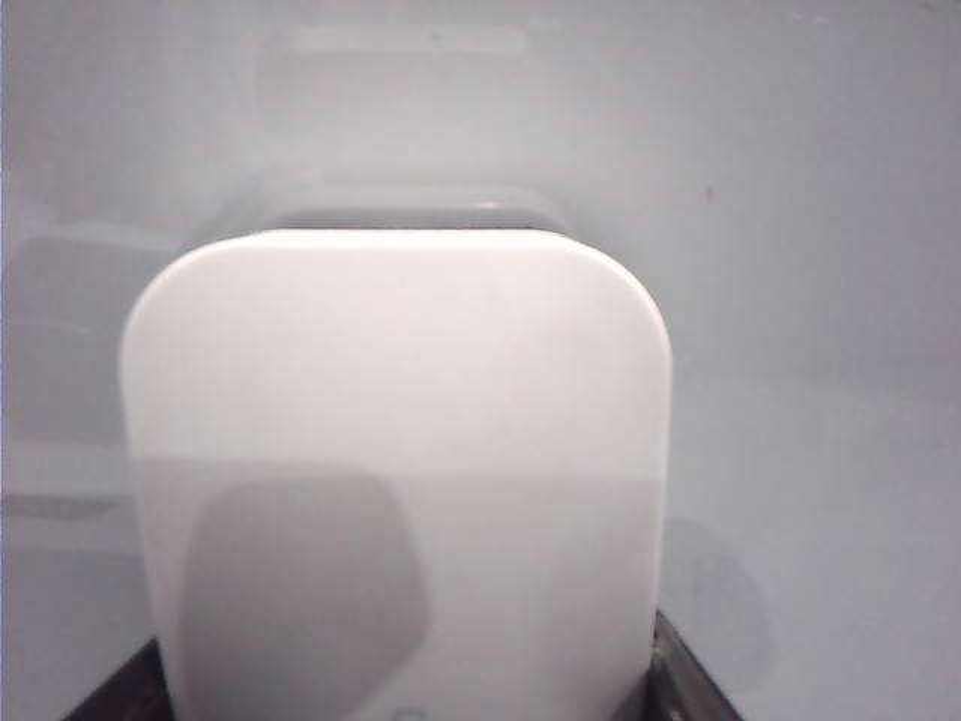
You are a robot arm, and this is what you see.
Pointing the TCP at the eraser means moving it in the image up.
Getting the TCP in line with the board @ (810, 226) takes 0.057 m right and 0.045 m up.
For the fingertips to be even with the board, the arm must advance 0.038 m.
